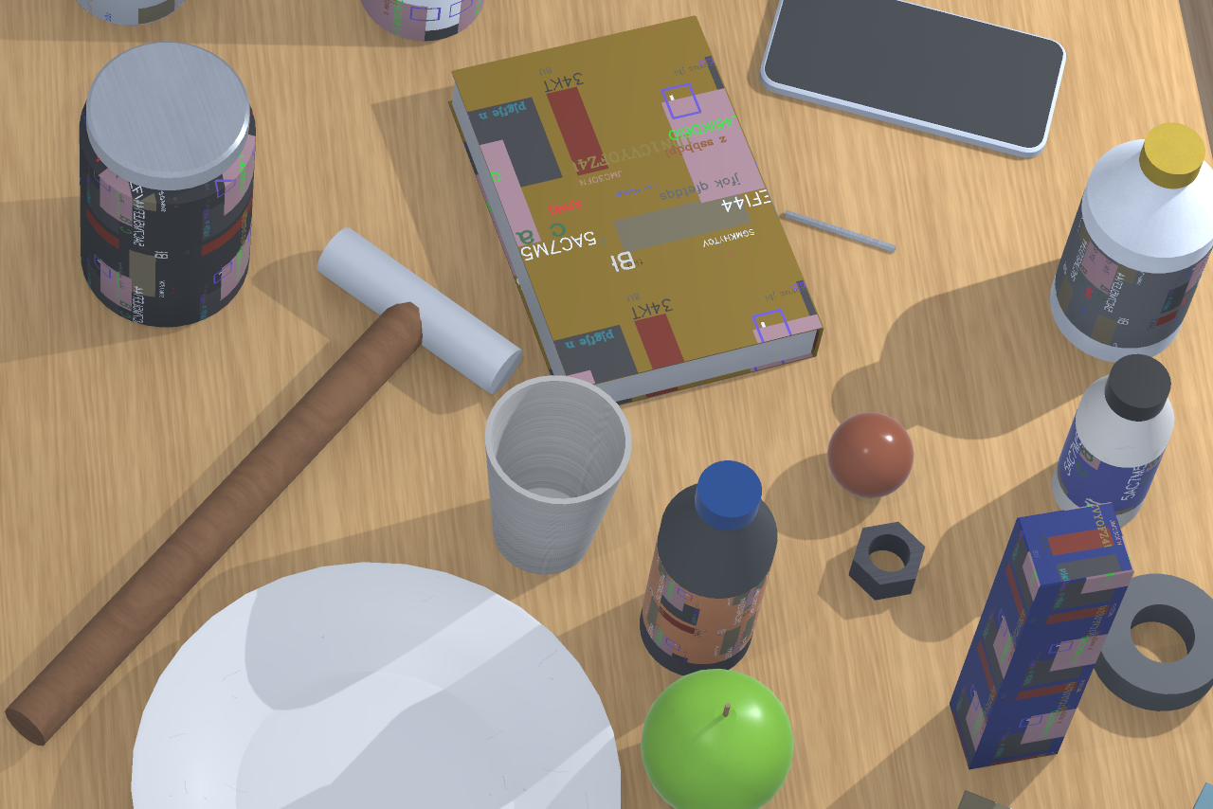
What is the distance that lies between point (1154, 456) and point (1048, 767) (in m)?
0.16

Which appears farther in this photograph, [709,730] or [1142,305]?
[1142,305]

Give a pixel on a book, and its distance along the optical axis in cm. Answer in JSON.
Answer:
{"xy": [634, 213], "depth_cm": 229.9}

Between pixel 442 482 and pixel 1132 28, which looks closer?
pixel 442 482

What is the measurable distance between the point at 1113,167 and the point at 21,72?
0.56m

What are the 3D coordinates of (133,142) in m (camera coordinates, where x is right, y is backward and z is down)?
(-0.224, -2.159, -0.124)

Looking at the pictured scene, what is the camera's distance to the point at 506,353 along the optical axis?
2.25m

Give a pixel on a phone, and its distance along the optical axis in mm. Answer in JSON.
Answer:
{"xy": [917, 69], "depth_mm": 2385}

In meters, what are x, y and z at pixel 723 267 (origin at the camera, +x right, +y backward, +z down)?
(0.059, -2.288, -0.069)

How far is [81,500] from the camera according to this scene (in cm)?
222.2

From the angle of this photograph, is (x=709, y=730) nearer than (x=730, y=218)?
Yes

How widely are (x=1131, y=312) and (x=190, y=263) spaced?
0.47 meters

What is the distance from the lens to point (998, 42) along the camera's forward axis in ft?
7.87

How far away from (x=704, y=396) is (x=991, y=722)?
24.4 cm

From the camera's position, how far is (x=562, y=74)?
2337 millimetres

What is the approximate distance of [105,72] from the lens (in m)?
2.18

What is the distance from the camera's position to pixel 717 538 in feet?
6.91

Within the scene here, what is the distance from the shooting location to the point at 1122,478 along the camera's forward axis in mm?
2222

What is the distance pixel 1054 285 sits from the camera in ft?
7.62
